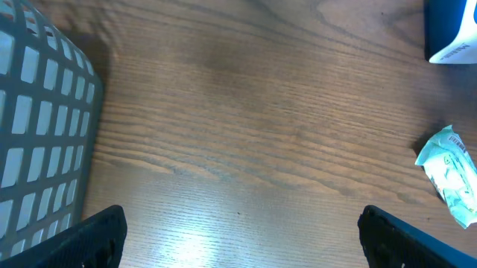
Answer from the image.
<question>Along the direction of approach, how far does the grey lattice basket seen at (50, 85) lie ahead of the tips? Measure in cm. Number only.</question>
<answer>11.5</answer>
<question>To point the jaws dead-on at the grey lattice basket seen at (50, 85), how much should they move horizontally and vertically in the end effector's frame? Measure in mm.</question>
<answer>148 to the left, 24 up</answer>
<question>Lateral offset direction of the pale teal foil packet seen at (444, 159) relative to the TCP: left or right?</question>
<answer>right</answer>
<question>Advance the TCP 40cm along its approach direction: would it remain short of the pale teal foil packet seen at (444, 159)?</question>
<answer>no</answer>
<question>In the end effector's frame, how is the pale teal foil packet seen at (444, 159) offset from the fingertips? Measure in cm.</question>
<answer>25.6 to the right, 8.8 down, 18.5 forward</answer>
